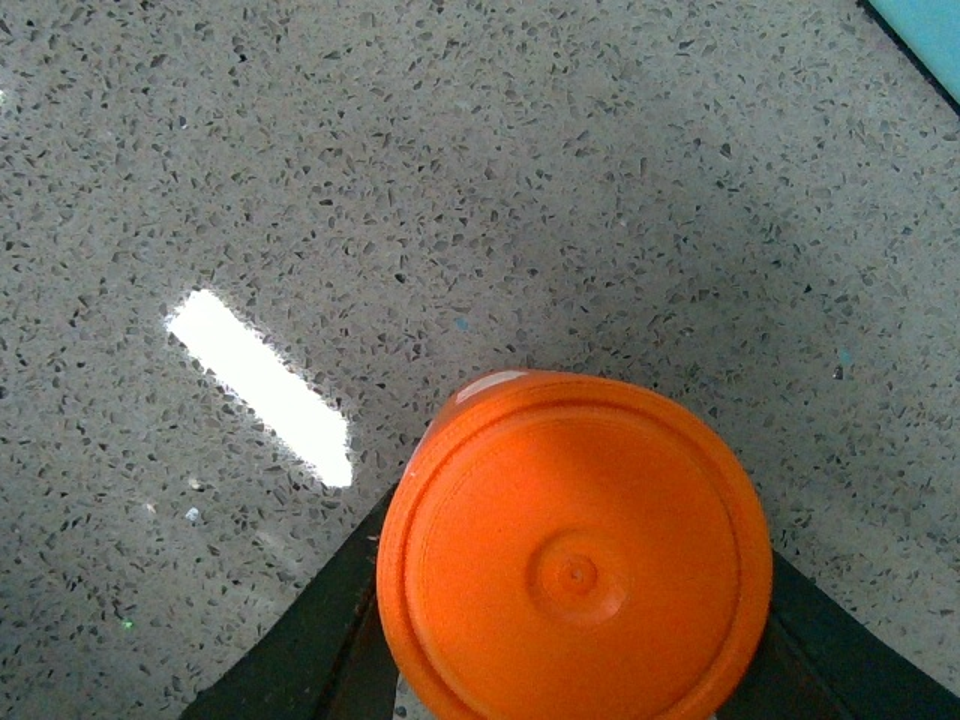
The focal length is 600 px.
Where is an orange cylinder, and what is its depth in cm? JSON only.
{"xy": [575, 563], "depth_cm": 6.8}
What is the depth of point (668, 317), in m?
0.145
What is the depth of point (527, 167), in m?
0.142
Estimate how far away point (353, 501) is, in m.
0.141
